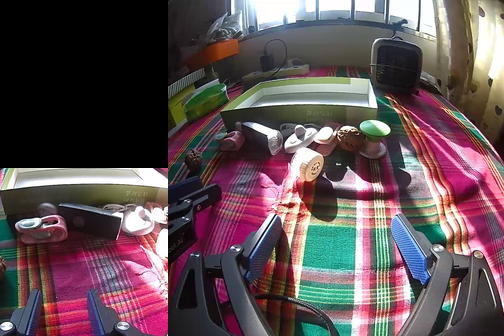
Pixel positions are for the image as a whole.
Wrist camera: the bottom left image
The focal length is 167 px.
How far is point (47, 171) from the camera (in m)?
0.288
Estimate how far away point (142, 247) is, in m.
0.162
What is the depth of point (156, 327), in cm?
10.7
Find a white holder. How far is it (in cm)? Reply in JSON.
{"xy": [139, 222], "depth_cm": 16.3}
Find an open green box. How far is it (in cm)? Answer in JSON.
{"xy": [80, 195], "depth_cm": 18.6}
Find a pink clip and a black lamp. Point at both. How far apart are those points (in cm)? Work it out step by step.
Pink clip: pixel (41, 228), depth ≈ 15.3 cm
Black lamp: pixel (91, 222), depth ≈ 16.4 cm
Gap across the image ≈ 4.9 cm
Depth gap = 16.4 − 15.3 = 1.1 cm
Total distance = √(gap across the image² + depth gap²) = √(4.9² + 1.1²) = 5.0 cm
